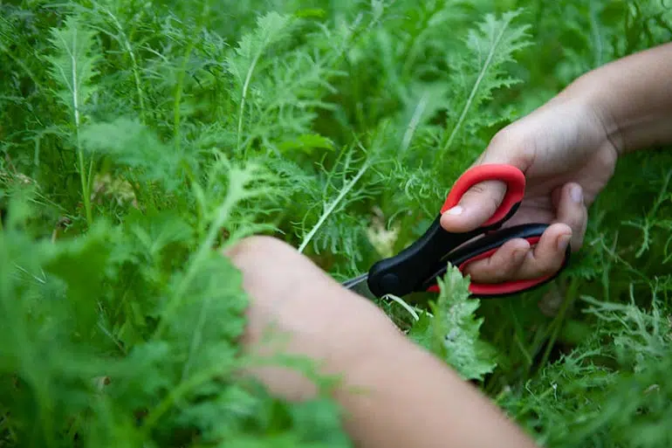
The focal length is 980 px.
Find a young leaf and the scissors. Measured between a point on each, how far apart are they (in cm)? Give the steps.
Young leaf: at (456, 328), depth ~ 45.4 cm
Scissors: at (458, 244), depth ~ 53.6 cm
Difference across the image ~ 3.9 cm
Depth difference = 53.6 - 45.4 = 8.2 cm
Distance = sqrt(difference across the image**2 + depth difference**2) = sqrt(3.9**2 + 8.2**2) = 9.1 cm
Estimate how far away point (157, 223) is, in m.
0.44
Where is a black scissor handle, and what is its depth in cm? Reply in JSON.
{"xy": [441, 239], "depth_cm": 53.1}
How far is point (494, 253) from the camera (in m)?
0.55
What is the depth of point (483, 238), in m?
0.55
